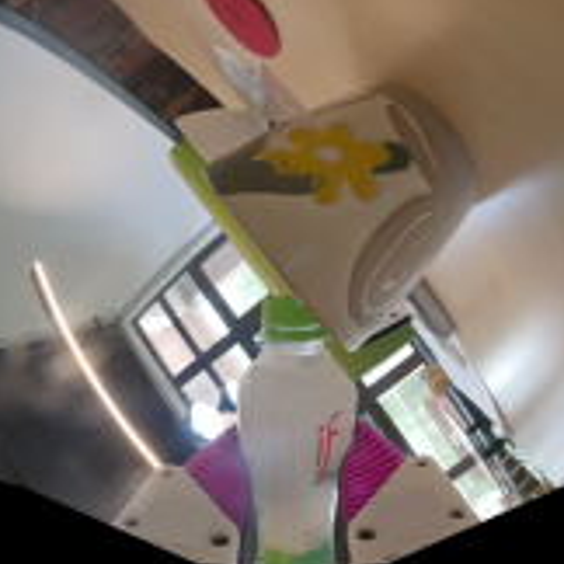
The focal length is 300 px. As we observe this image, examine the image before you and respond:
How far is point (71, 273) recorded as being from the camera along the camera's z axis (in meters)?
1.981

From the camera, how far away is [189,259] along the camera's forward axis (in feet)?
11.318

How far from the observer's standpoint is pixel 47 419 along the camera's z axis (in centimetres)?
192.9

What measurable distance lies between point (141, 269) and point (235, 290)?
1082mm

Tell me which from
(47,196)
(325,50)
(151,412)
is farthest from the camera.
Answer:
(151,412)

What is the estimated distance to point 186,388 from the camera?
11.438 ft

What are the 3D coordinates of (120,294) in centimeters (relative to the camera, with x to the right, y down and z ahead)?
(-178.7, 11.3, 302.7)

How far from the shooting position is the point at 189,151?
1310mm

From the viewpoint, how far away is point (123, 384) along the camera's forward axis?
3.064 meters

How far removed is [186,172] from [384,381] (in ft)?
8.779

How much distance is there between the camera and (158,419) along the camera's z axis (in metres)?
3.131

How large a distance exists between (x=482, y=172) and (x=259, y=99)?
33.3 cm

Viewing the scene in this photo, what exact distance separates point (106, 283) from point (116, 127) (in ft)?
5.831

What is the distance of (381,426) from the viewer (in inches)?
111.59

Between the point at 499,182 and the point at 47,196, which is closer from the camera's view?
the point at 499,182

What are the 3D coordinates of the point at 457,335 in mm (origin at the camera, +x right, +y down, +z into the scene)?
(246, 73, 372)

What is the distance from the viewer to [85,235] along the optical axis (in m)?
1.791

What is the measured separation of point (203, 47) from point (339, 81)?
1.044ft

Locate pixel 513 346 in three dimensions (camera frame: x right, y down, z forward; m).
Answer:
(0.201, 0.053, 0.204)

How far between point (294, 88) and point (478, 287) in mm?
236

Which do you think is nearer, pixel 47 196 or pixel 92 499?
pixel 47 196

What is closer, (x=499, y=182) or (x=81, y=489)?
(x=499, y=182)

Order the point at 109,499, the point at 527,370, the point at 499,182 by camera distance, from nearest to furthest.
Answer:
the point at 499,182
the point at 527,370
the point at 109,499
